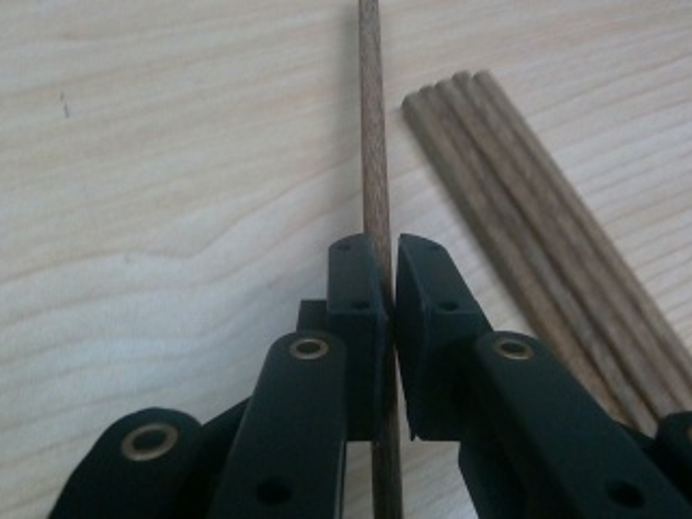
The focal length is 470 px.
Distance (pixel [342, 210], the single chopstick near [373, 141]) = 0.023 metres
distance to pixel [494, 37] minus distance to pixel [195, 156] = 0.030 metres
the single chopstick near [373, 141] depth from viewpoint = 0.135 metres
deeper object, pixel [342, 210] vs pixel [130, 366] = Pixel [342, 210]
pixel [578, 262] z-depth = 0.135 metres
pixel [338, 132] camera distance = 0.159 metres
